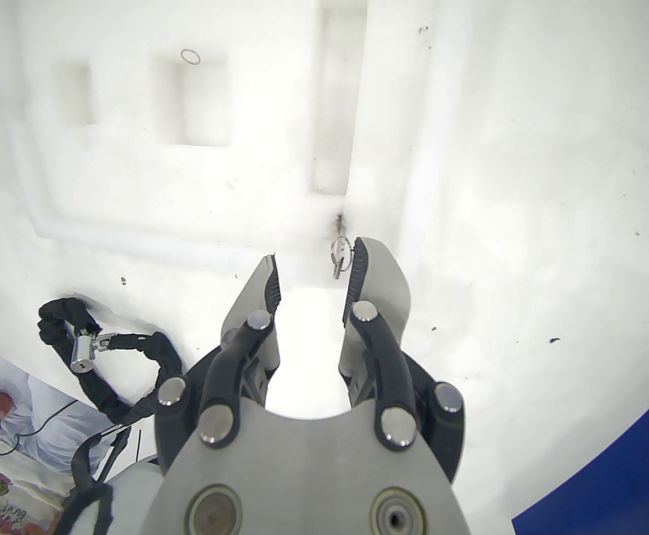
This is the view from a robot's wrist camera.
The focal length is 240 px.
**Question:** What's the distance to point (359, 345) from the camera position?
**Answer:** 78 mm

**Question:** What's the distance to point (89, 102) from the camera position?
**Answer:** 152 mm

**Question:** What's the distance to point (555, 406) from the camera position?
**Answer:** 201 mm

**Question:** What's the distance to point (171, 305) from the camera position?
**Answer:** 248 mm

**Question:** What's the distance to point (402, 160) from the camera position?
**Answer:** 128 mm

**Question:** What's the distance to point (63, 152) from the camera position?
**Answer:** 167 mm

